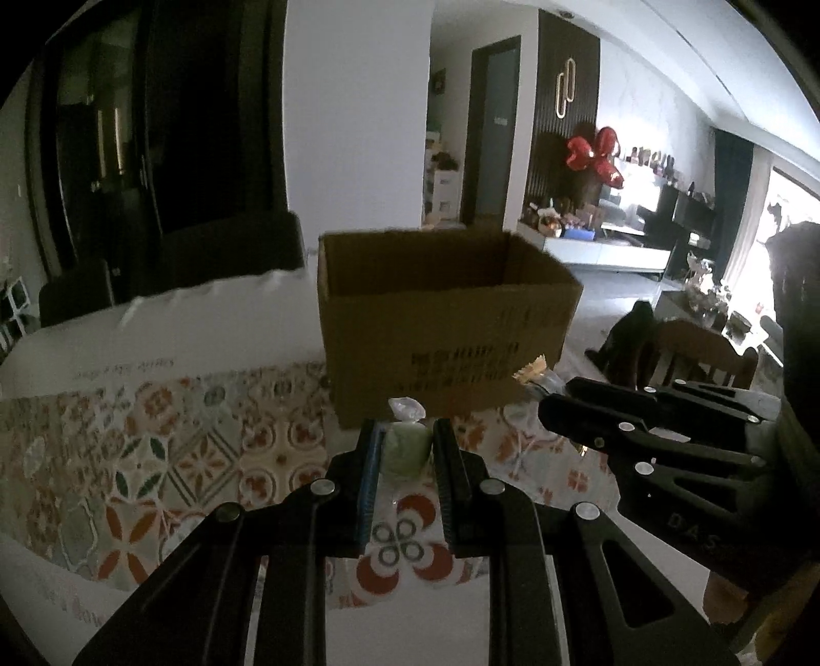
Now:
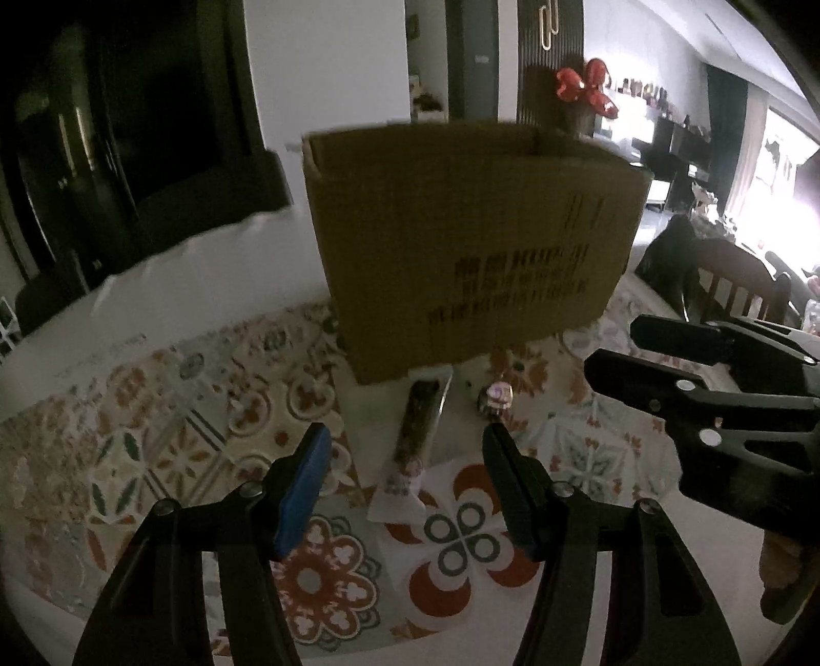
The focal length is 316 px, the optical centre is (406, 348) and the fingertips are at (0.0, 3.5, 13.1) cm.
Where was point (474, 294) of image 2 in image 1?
[425, 376]
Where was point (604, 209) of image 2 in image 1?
[532, 319]
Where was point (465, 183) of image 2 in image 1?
[421, 306]
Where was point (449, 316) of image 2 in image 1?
[407, 389]
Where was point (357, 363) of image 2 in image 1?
[341, 413]
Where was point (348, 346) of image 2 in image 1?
[336, 400]
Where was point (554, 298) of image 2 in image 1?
[491, 381]
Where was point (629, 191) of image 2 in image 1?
[559, 303]
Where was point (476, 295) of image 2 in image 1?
[427, 376]
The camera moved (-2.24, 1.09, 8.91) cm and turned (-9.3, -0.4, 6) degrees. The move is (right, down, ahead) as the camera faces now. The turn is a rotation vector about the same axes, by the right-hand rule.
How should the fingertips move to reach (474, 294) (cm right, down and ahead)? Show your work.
In image 1: (425, 376)
Lens distortion: small
Corrected for the turn = (425, 376) rotated by (9.3, 0.4, -6) degrees = (427, 322)
Disparity in x = 427 - 474 = -47 px
Pixels from centre = 427 - 406 = 21 px
Depth = (focal length × move right - pixels from centre × move ahead) / disparity = (316 × (-2.24) - 21 × 8.91) / (-47) = (-707.84 - 187.11) / (-47) = -894.95 / (-47) = 19.0 cm
Right of the camera = (x - centre x) × depth / focal length = (474 - 406) × 19.0 / 316 = 4.1 cm
Down from the camera = (y - centre y) × depth / focal length = (294 - 348) × 19.0 / 316 = -3.2 cm
From the fingertips = (right, down, depth) - fingertips = (4.1, -3.2, 19.0) - (0.0, 3.5, 13.1) = (4.1, -6.7, 5.9) cm
Between the fingers? no
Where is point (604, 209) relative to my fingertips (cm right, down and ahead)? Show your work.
In image 1: (532, 319)
Lens distortion: too large to triangulate
Estimated depth ≈ 16.0 cm
Right of the camera ≈ 12.8 cm
Down from the camera ≈ -9.0 cm
From the fingertips = (right, down, depth) - fingertips = (12.8, -9.0, 16.0) - (0.0, 3.5, 13.1) = (12.8, -12.5, 2.9) cm
Between the fingers? no
